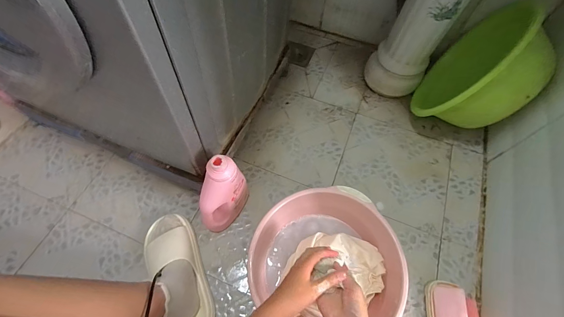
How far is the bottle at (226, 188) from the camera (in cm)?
60.8
